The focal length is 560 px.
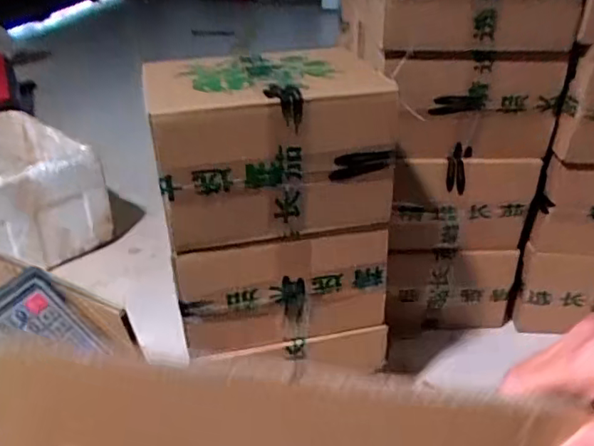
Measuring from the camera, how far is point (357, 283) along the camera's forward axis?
0.792 m

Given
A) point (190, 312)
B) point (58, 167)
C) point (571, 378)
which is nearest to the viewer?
point (571, 378)

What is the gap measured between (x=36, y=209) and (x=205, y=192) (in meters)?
0.687

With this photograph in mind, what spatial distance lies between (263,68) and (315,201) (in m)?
0.191

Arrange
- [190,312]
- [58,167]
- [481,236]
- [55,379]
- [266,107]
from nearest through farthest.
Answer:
[55,379]
[266,107]
[190,312]
[481,236]
[58,167]

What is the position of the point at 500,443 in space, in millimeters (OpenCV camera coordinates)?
(99, 107, 274)

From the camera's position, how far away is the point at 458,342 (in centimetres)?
109.8

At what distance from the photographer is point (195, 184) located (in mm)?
648

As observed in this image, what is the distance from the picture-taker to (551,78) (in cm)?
87.7

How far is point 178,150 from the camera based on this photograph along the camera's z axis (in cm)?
62.1

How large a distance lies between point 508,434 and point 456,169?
28.65 inches

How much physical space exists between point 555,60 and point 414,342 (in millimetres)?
560

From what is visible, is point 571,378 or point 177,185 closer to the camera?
point 571,378

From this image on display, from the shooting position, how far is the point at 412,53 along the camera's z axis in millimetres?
807

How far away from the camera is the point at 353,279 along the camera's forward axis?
0.784m

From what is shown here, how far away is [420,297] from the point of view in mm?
1049

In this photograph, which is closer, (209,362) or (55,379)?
(55,379)

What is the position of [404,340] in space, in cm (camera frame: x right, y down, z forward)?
(20.9, 22.7, 109.0)

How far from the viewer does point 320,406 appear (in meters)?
0.275

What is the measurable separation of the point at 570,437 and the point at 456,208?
0.736 m

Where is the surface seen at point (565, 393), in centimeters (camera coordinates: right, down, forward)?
(12.5, 7.9, 26.1)

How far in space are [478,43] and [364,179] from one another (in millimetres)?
314

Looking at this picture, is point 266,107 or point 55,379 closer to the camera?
point 55,379
